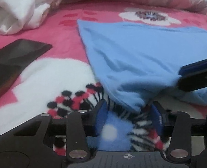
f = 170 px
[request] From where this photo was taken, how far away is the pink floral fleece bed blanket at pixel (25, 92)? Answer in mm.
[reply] 168 millimeters
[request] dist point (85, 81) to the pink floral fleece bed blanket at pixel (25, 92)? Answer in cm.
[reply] 6.8 centimeters
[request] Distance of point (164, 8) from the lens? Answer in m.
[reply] 0.758 meters
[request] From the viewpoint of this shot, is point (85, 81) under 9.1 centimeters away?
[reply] no
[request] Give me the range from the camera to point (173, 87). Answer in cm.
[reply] 15.5 centimeters
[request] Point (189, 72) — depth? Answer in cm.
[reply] 14.8 centimeters
